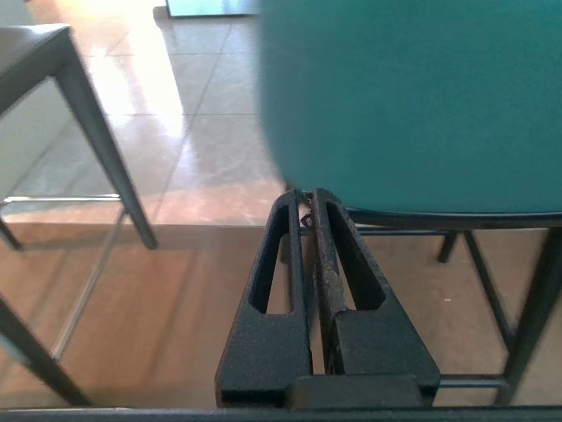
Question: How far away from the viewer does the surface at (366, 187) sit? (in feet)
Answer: 1.0

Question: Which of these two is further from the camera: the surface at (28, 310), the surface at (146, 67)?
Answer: surface at (146, 67)

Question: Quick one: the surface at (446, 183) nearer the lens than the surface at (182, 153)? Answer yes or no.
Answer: Yes

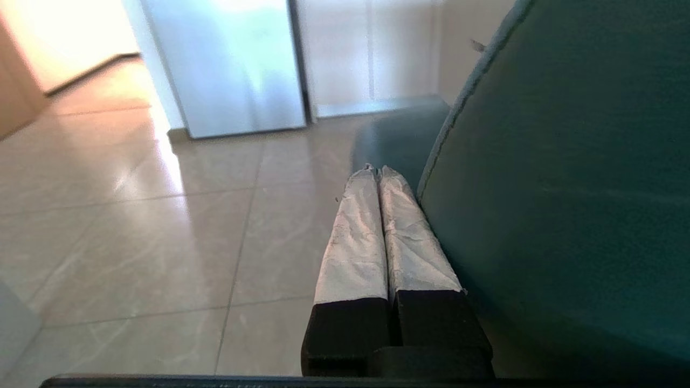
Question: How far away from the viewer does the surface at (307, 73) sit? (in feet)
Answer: 5.5

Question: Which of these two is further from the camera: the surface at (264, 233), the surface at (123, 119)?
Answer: surface at (123, 119)

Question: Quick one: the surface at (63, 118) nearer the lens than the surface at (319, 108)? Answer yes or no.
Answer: No

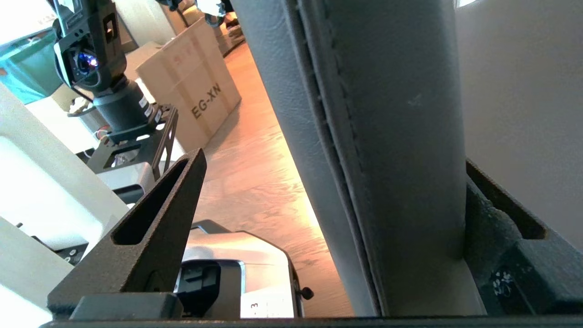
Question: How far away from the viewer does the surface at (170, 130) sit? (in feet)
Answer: 1.8

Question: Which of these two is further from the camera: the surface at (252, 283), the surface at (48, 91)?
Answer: surface at (48, 91)

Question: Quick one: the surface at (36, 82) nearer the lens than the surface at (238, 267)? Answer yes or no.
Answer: No

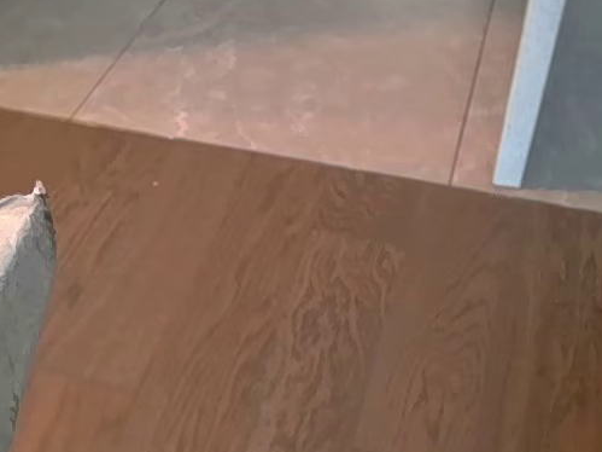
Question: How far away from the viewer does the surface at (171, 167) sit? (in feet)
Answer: 3.8

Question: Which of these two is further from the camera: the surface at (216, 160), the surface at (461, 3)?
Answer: surface at (461, 3)

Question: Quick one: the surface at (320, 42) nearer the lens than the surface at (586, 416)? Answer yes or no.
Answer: No

